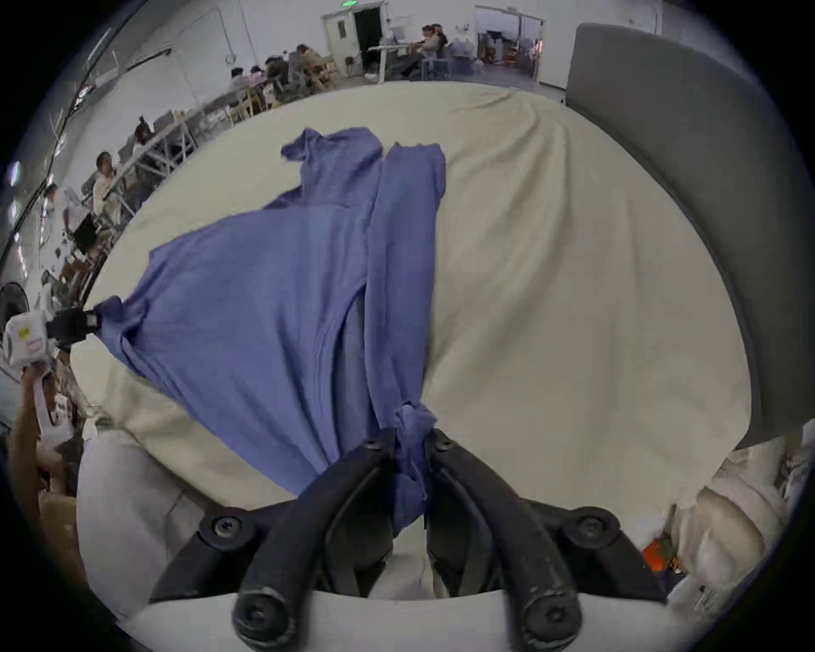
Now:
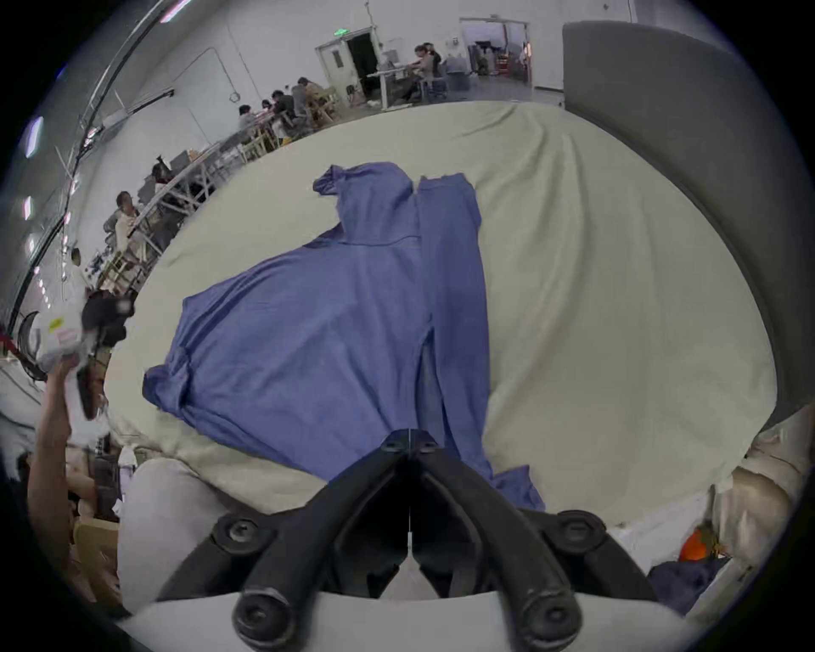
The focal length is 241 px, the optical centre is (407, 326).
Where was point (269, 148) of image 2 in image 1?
[256, 112]
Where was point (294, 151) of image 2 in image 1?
[278, 115]
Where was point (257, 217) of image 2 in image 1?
[226, 176]
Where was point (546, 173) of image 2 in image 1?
[530, 157]
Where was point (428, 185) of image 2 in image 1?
[398, 151]
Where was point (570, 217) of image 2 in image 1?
[547, 201]
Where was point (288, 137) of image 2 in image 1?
[278, 102]
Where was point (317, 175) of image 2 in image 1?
[293, 138]
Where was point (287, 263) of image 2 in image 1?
[242, 223]
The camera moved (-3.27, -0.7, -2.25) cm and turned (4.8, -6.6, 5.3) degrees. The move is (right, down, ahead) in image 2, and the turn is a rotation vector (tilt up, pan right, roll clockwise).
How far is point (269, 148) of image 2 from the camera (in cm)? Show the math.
In image 1: (256, 112)
Lens distortion: too large to triangulate
Estimated depth: about 336.1 cm
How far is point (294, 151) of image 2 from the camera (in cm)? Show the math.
In image 1: (278, 115)
Lens distortion: too large to triangulate
Estimated depth: about 82.5 cm
